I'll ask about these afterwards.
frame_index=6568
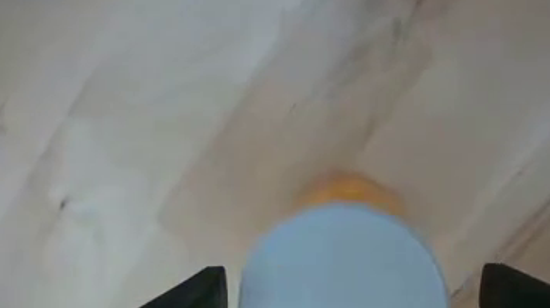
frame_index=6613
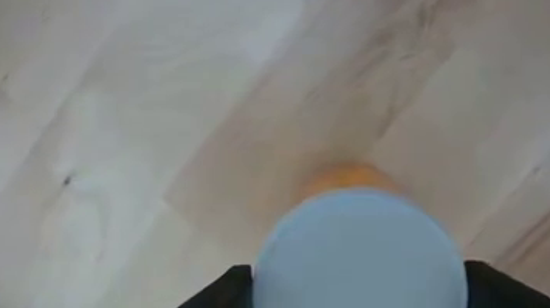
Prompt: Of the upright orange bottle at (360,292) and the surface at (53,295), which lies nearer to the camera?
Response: the upright orange bottle at (360,292)

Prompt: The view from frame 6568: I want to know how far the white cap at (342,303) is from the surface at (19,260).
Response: approximately 5.4 in

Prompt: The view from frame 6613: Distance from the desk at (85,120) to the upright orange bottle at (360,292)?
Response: approximately 4.5 in

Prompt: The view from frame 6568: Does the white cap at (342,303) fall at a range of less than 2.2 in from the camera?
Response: no

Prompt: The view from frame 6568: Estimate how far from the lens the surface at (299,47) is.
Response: approximately 6.5 in

